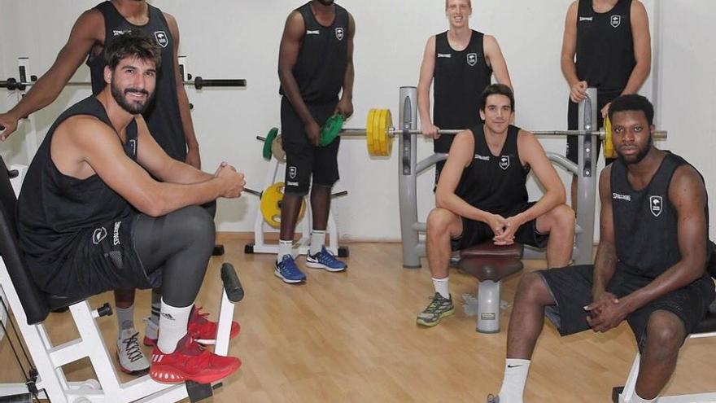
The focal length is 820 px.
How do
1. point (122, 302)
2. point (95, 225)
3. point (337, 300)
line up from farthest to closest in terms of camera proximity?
point (337, 300), point (122, 302), point (95, 225)

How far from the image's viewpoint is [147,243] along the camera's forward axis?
200 centimetres

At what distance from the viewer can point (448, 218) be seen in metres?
3.21

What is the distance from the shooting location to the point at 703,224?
7.24 feet

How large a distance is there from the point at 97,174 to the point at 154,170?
31 centimetres

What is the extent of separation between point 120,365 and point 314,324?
80cm

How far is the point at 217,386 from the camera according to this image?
7.04ft

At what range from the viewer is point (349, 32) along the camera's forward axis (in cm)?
402

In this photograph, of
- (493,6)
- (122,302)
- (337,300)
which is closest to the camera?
(122,302)

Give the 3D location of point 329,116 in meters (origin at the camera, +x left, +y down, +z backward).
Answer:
(0.14, -0.42, -4.07)

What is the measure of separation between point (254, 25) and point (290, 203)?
1.17 meters

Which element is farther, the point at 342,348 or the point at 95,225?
the point at 342,348

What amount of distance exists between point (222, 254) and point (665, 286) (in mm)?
2754

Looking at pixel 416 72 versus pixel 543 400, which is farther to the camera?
pixel 416 72

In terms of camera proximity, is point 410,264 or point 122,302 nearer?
point 122,302

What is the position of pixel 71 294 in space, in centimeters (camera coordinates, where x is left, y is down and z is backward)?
(72, 23, -207)

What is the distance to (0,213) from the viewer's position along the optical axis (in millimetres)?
2008

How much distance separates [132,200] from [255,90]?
2.69 m

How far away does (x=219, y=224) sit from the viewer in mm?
4801

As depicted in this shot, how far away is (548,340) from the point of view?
3021 millimetres

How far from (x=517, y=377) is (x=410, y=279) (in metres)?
1.64

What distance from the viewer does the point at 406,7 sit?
14.8 feet

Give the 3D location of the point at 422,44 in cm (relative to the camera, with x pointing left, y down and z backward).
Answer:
(-36, -87, -455)
